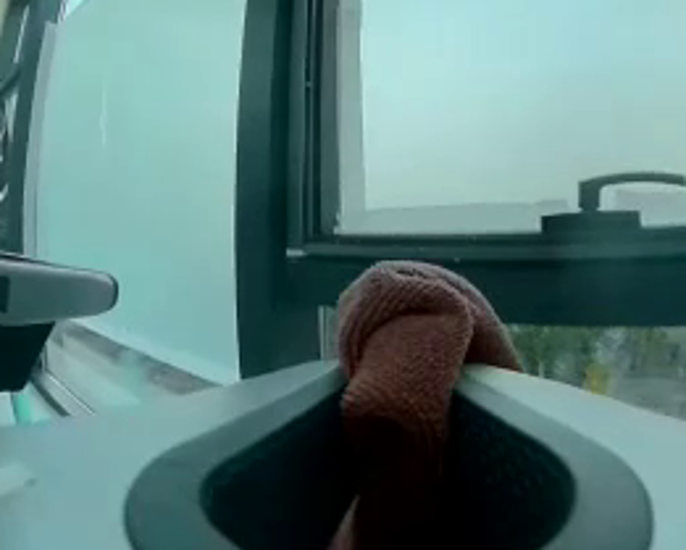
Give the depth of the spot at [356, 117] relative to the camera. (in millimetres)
I'd say 618 millimetres.
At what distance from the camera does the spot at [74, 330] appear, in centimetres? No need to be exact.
151 centimetres from the camera.
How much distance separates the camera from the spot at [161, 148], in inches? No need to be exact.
The camera is 37 inches from the spot at [161, 148].
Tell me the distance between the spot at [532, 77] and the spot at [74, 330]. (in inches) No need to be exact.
Looks like 70 inches.
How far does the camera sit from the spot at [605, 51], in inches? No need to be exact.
Looks like 15 inches.
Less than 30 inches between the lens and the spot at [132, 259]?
No
